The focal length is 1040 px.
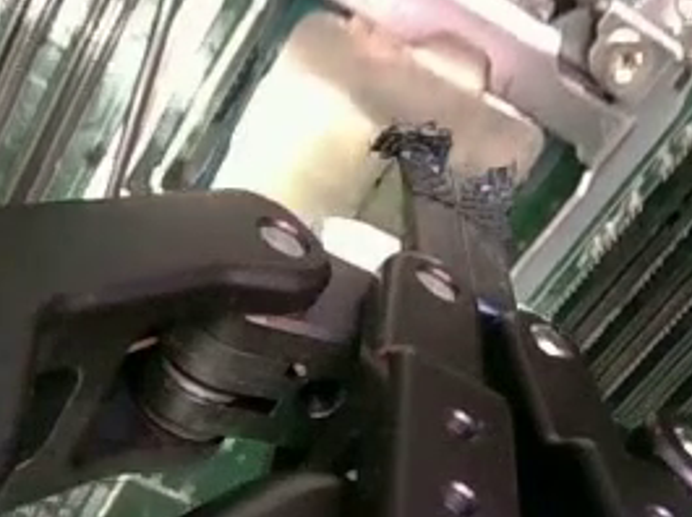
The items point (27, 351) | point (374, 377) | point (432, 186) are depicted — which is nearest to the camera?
point (27, 351)

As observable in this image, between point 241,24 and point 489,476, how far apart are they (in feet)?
0.302

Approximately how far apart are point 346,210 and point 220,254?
2.46 inches

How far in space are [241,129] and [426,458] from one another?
0.086m

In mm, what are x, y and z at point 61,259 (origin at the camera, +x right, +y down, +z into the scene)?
(-25, 0, 92)

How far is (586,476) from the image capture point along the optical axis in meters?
0.098

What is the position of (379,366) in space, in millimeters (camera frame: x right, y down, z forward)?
(3, 11, 100)

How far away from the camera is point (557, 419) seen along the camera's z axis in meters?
0.109

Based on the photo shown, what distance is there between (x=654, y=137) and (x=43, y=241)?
0.352ft

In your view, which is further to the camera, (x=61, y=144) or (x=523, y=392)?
(x=61, y=144)

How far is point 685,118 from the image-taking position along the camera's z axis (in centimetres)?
16.7

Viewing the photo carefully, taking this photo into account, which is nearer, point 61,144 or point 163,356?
point 163,356

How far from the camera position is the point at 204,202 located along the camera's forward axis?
113mm

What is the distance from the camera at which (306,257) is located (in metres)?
0.114

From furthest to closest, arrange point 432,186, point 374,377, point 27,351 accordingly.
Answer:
point 432,186
point 374,377
point 27,351

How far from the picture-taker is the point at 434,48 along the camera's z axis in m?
0.154

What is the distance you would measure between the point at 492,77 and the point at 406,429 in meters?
0.082

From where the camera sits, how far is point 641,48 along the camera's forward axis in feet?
0.505

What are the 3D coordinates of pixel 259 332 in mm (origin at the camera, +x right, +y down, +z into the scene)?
(-9, 8, 108)

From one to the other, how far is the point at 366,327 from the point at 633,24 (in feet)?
0.234

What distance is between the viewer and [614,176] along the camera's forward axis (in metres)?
0.170

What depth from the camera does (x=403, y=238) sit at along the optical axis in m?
0.142
